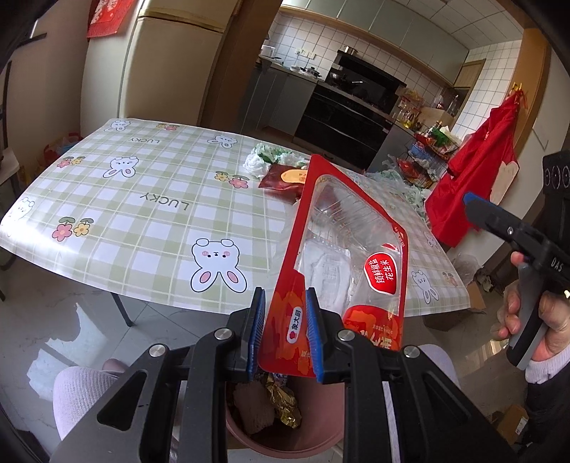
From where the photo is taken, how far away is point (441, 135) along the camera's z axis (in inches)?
50.26

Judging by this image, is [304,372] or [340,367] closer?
[340,367]

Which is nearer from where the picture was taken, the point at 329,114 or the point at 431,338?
the point at 431,338

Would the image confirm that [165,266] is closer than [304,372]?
No

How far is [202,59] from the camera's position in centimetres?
65.9

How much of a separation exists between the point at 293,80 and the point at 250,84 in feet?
2.745

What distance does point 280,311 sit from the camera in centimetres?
10.1

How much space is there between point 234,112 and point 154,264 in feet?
3.967

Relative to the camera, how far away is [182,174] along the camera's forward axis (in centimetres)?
40.4

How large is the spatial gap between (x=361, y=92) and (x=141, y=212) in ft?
8.544

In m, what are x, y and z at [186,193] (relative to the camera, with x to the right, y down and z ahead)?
(-0.177, -0.078, 0.366)

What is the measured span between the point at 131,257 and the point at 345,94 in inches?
90.48

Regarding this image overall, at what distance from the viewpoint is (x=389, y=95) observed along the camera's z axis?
198.3 centimetres

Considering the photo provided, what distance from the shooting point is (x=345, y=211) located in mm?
151

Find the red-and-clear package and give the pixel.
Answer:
[342,256]

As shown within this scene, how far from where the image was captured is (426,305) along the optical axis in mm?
389

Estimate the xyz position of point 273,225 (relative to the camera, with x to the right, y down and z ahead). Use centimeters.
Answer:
(-1.8, -1.9, 38.9)

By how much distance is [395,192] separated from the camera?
0.842 meters
